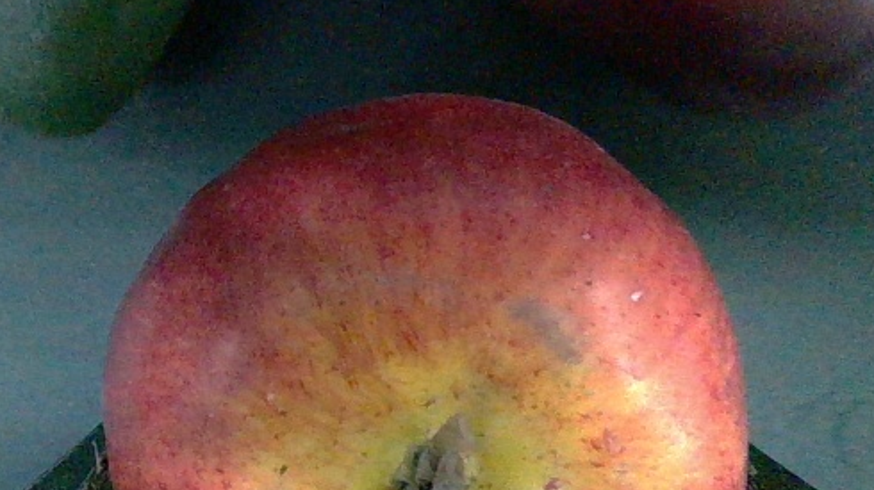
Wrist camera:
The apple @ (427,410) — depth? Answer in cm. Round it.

about 6 cm

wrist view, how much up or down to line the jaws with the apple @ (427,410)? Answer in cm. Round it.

3 cm up

